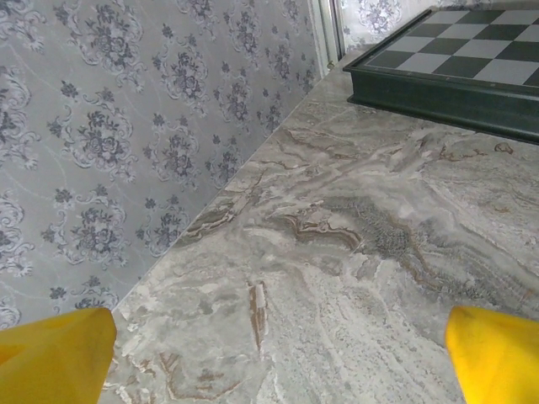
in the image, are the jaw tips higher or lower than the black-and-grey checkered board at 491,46 lower
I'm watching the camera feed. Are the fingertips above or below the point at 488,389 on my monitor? above
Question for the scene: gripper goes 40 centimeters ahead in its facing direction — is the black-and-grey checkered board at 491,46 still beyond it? no
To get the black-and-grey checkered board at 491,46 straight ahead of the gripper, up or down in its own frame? up
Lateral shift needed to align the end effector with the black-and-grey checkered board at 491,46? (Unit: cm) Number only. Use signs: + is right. 21.5
